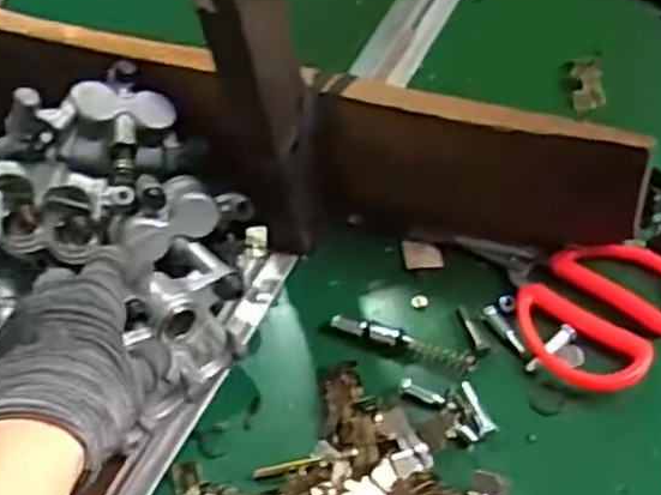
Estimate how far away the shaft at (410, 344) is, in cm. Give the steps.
Endpoints: (330, 318), (473, 368)
Physical size ≈ 8.7 cm
Size in pixels = √((473 − 330)² + (368 − 318)²) = 151 px
Focal length ≈ 810 px
Distance from the camera = focal length × physical size ÷ size in pixels = 810 × 8.7 ÷ 151 = 46.7 cm
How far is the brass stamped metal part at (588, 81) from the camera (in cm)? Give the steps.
Endpoints: (581, 58), (590, 111)
Physical size ≈ 3.7 cm
Size in pixels = √((590 − 581)² + (111 − 58)²) = 54 px
Distance from the camera = focal length × physical size ÷ size in pixels = 810 × 3.7 ÷ 54 = 55.5 cm
